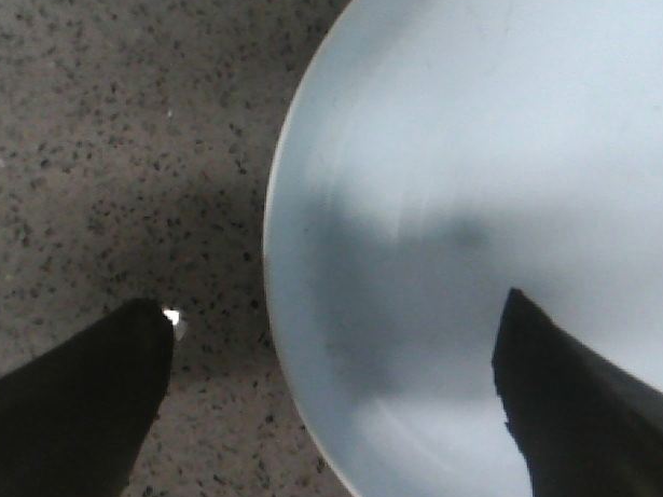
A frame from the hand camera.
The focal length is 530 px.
Comparing how far the surface at [528, 412] and the surface at [634, 22] are from the camera, the farther is the surface at [634, 22].
The surface at [551, 326] is at a depth of 4 inches.
Measured from the camera, the surface at [209, 79] is 6 inches away.
The surface at [44, 49] lies at roughly 5 inches from the camera.
The distance from the camera to the surface at [29, 303] comes out to 6 inches.
The distance of the surface at [195, 414] from the surface at [29, 303] is about 2 inches.
From where the picture was taken, the surface at [195, 414] is about 6 inches away.
